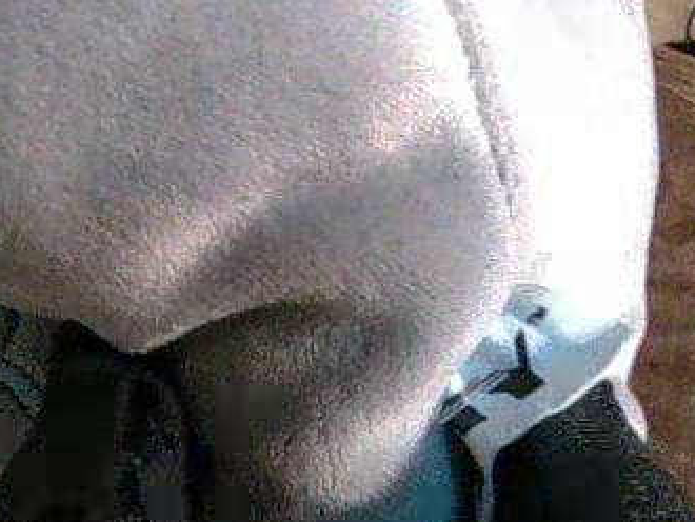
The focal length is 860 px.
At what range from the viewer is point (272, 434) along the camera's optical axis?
0.071 meters

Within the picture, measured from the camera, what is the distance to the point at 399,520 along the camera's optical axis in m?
0.073

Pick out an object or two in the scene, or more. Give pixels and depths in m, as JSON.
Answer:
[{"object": "small white sewn-in tag", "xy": [514, 371], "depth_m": 0.076}]

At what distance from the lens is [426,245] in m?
0.068

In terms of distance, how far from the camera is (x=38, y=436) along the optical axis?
2.62 inches

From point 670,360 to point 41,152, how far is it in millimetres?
615

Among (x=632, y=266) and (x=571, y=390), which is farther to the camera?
(x=632, y=266)

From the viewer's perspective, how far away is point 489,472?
71mm

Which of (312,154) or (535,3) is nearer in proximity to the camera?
(312,154)

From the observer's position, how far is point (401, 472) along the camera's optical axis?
7.2 centimetres

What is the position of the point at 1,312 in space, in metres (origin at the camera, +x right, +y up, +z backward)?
(-0.039, -0.006, -0.093)

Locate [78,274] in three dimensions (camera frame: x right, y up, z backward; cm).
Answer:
(-2.0, -0.1, -6.1)

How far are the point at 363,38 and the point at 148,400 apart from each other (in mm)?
34

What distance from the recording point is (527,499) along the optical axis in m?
0.067

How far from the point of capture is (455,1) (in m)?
0.071
